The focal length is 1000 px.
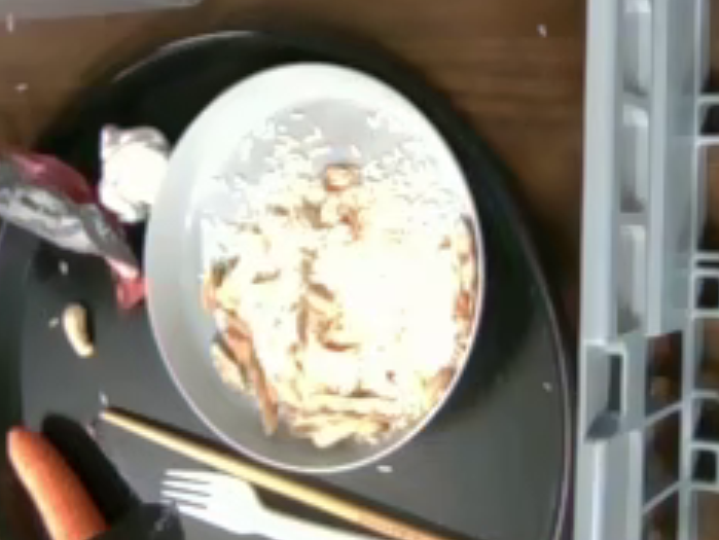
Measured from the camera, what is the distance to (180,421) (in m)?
0.541

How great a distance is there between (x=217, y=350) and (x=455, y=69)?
0.183 metres

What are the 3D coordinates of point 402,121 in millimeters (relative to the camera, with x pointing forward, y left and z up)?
(453, -21, 67)

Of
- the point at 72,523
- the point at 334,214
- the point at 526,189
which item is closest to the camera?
the point at 526,189

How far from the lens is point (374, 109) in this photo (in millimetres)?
461

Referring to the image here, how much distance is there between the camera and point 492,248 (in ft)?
1.418

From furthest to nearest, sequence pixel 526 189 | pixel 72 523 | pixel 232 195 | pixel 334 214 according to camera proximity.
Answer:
1. pixel 72 523
2. pixel 232 195
3. pixel 334 214
4. pixel 526 189

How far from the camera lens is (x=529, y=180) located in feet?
1.411

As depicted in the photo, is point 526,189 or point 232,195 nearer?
point 526,189

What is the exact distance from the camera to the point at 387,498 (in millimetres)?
473

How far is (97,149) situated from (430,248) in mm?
207

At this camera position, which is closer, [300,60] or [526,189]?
[526,189]

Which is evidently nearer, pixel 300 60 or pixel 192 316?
pixel 300 60

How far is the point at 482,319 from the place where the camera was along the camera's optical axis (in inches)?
17.25

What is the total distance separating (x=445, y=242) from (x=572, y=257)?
0.057 meters

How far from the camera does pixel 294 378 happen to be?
0.484m

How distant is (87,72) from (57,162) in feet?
0.221

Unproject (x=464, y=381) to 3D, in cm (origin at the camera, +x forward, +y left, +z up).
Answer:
(44.6, -4.8, -4.9)

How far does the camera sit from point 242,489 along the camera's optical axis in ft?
1.693

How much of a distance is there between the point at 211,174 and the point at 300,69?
0.259 feet

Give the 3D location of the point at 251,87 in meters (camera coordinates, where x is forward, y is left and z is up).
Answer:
(0.485, 0.050, 0.087)

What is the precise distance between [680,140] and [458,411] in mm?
161

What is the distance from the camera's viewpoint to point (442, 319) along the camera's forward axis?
44.2cm
